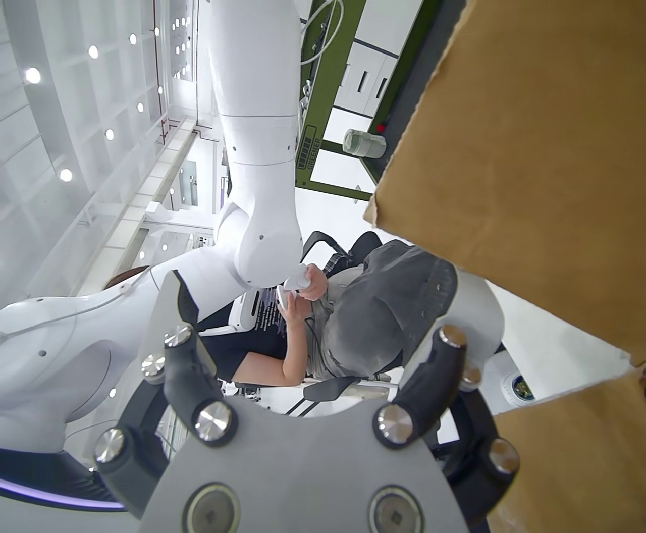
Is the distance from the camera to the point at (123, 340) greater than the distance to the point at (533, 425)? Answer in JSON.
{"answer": true}

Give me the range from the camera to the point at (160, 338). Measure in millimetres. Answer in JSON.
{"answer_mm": 86}

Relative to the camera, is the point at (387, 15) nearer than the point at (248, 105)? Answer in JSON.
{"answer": false}

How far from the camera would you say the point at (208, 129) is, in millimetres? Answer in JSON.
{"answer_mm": 5871}

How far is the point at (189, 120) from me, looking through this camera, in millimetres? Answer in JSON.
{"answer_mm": 5949}

